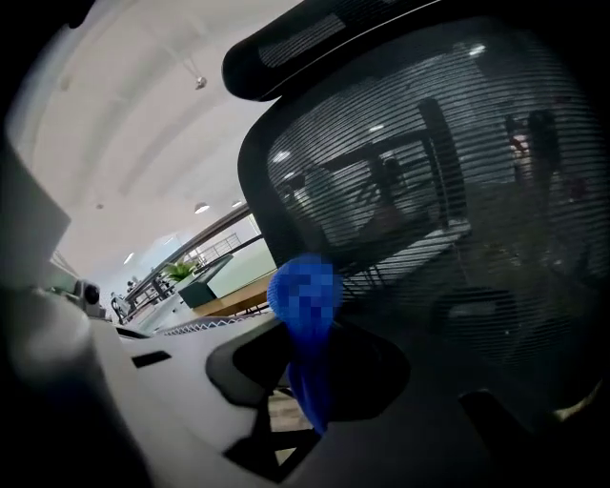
Question: Estimate, in the real 3D scene, the distance from pixel (275, 130) to pixel (276, 204). In inches, please.
Answer: 3.9 inches

Question: Of pixel (276, 204) and pixel (211, 276), which one is farther from the camera?
Answer: pixel (211, 276)

Question: Along the viewing direction, how far away is pixel (213, 273)? In inches, please.
Answer: 17.8 inches

